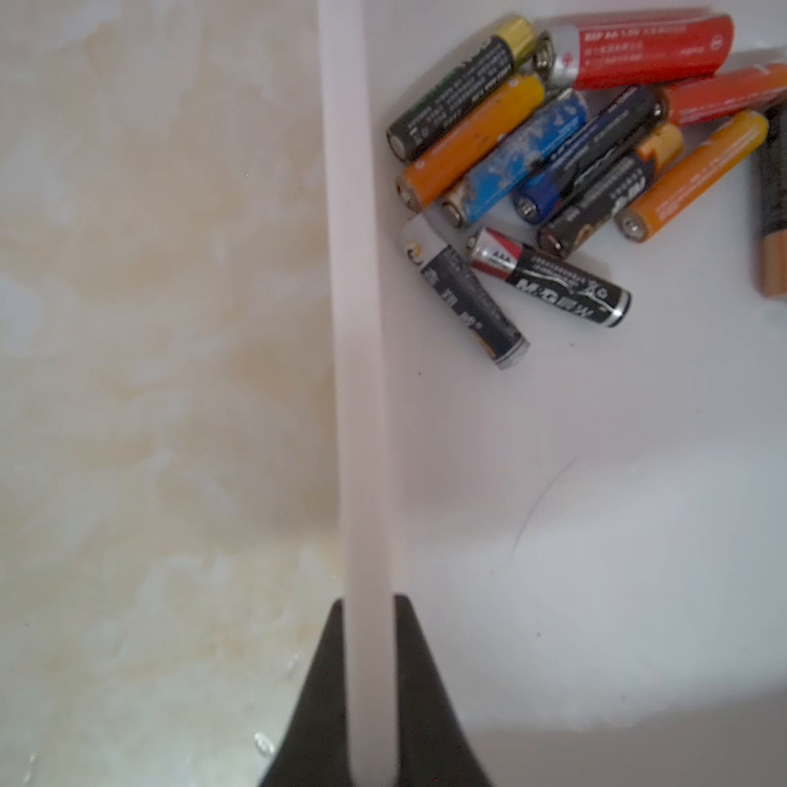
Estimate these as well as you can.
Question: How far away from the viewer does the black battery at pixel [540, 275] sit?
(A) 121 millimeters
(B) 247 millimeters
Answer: (A)

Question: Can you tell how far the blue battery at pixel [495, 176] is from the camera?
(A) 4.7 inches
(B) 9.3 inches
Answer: (A)

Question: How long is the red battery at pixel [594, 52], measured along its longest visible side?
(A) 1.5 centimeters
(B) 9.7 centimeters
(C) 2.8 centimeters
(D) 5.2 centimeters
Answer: (D)

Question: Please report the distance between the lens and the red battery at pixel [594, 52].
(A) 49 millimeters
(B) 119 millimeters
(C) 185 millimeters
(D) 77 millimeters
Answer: (B)

